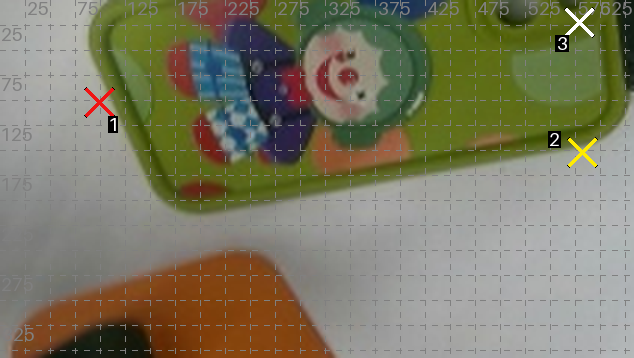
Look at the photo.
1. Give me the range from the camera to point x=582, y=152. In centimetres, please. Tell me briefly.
It's roughly 20.2 centimeters from the lens.
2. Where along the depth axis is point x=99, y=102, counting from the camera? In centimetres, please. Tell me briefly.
I'd say 21.4 centimeters.
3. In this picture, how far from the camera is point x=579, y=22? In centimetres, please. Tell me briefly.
16.8 centimeters, roughly.
